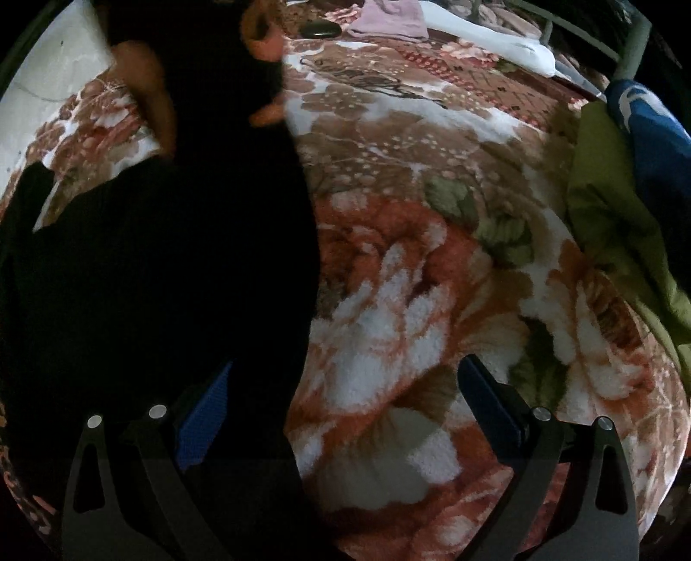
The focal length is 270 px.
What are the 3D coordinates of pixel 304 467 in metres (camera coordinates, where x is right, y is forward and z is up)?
(-0.020, 0.094, -0.078)

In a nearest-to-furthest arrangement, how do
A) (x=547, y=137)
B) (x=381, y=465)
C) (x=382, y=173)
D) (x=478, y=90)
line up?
1. (x=381, y=465)
2. (x=382, y=173)
3. (x=547, y=137)
4. (x=478, y=90)

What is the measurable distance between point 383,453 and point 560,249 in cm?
16.6

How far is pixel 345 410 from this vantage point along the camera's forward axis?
105 millimetres

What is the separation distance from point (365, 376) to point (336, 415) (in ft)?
0.071

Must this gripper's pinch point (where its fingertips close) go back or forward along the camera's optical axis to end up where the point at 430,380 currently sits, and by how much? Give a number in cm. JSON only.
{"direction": "back", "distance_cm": 2.1}

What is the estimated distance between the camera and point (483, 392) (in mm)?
84

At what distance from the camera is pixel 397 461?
0.307 feet

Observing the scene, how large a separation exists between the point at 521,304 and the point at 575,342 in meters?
0.046

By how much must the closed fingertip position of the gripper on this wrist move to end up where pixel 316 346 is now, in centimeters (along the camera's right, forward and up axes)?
(-1.5, -1.2, 0.7)

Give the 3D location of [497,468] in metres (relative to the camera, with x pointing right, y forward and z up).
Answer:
(0.066, 0.085, -0.083)

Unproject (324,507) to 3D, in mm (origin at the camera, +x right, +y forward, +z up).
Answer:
(-11, 85, -96)

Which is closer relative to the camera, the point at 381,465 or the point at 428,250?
the point at 381,465

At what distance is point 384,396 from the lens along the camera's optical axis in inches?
4.20

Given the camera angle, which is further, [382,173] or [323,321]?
[382,173]

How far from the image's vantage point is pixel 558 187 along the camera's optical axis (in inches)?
6.69

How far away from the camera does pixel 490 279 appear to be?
0.128m

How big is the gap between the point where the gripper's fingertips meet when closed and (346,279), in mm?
38

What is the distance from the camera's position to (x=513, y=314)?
0.119m

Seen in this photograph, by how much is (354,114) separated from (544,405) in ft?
0.871

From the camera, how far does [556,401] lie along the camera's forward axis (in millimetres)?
97

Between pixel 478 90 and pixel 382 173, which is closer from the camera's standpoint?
pixel 382 173

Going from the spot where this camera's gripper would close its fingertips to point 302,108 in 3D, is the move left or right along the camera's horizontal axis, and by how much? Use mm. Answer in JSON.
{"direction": "left", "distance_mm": 46}

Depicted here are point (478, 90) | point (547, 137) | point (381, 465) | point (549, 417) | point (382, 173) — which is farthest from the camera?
point (478, 90)

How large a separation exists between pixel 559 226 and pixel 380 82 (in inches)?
10.15

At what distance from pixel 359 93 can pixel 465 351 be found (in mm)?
272

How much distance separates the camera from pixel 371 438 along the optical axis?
0.099 m
